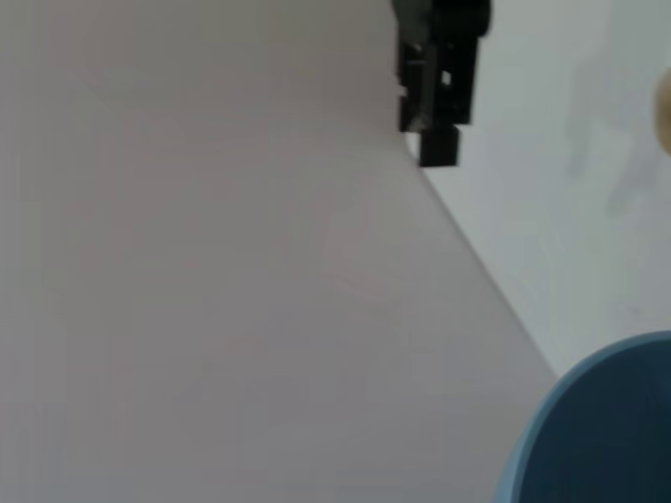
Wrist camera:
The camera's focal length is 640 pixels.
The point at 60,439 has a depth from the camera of 0.379 meters.
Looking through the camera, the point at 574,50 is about 0.432 meters away.
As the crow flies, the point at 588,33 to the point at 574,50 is 0.016 meters.
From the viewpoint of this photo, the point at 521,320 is 0.517 meters away.
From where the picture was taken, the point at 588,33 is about 0.418 meters away.
